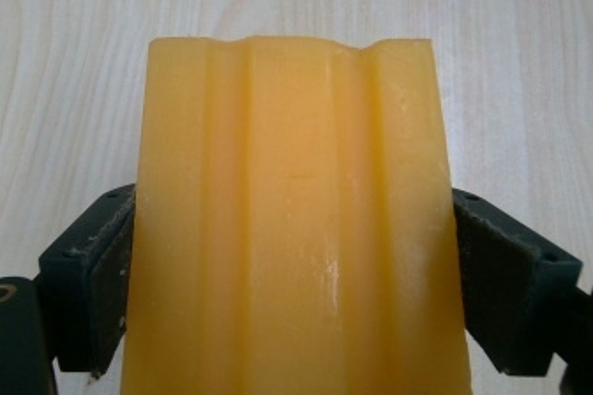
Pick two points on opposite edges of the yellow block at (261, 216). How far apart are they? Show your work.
Real size ≈ 6.7 cm
Endpoints: (136, 216), (454, 216)
Size in the image = 454 - 136 = 318 px
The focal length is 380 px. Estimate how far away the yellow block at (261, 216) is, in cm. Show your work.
Distance = focal length × real size / size in the image = 380 × 6.7 / 318 = 8.0 cm
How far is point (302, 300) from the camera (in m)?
0.075
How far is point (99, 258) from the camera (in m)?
0.068
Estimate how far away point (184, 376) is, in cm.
7.2
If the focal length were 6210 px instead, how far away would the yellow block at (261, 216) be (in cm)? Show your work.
Distance = focal length × real size / size in the image = 6210 × 6.7 / 318 = 130.8 cm
